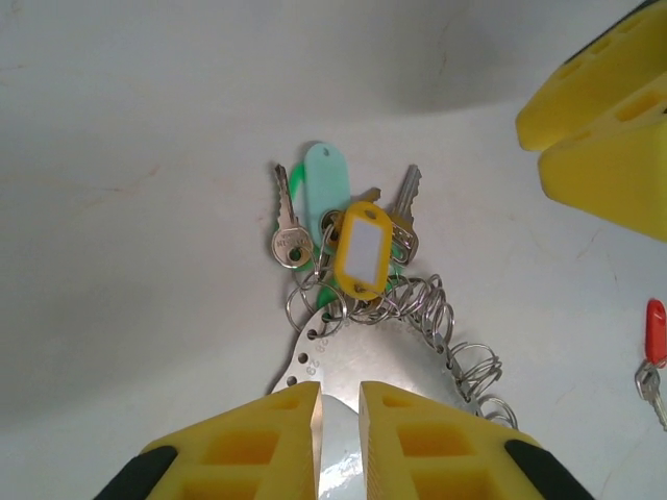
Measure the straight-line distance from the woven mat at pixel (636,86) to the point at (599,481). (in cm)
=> I don't see a woven mat.
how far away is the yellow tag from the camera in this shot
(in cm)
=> Somewhere near 16.6 centimetres.
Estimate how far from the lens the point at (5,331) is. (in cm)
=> 12.0 centimetres.
